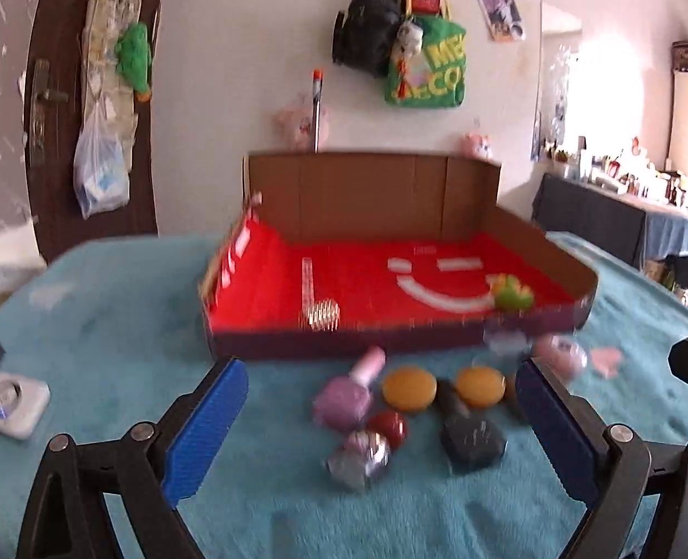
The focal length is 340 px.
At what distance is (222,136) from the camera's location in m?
1.22

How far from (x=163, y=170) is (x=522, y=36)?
5.663 ft

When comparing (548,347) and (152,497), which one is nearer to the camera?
(152,497)

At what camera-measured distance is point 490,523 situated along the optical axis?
0.14 meters

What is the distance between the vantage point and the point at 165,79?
1.08 metres

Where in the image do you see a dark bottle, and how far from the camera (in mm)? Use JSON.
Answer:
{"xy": [468, 437], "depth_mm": 176}

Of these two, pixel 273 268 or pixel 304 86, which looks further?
pixel 304 86

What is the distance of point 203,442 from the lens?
79mm

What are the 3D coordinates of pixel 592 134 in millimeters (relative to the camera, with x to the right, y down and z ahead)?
(1329, -784, 1361)

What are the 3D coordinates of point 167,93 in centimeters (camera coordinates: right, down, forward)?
(-74.6, -74.0, 110.6)

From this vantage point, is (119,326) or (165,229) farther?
(165,229)

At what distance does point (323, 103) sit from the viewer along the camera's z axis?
1209mm

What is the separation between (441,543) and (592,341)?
10.30 inches

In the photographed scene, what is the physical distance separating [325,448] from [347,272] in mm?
247

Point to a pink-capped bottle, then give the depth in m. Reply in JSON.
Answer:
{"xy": [350, 395], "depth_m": 0.213}

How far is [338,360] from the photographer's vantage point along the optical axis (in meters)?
0.27

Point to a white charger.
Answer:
(10, 405)

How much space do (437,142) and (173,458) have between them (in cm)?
147.5

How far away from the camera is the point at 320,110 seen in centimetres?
116.8

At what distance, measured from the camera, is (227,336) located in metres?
0.24
